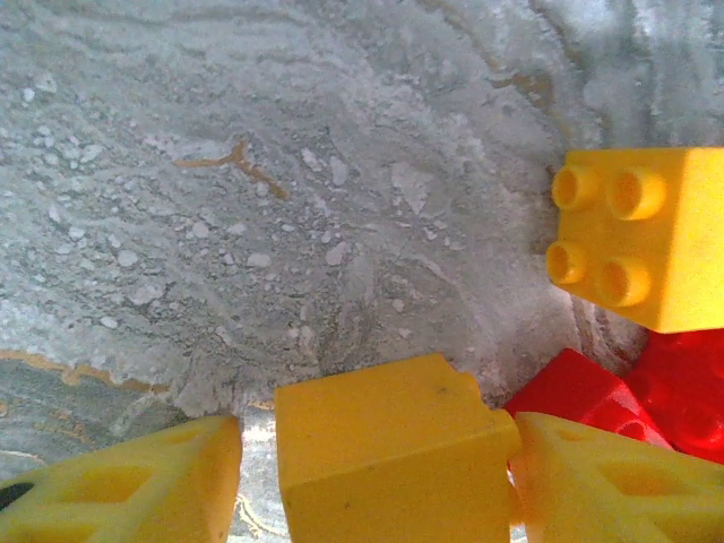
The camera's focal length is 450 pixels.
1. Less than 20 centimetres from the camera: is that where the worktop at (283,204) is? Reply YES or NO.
YES
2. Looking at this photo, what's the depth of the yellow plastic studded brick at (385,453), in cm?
7.2 centimetres
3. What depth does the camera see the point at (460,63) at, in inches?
3.5 inches
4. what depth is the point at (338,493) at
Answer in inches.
2.8 inches
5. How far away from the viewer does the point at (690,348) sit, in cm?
10.1 centimetres
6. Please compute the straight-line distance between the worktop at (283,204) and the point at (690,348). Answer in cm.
9.7 centimetres
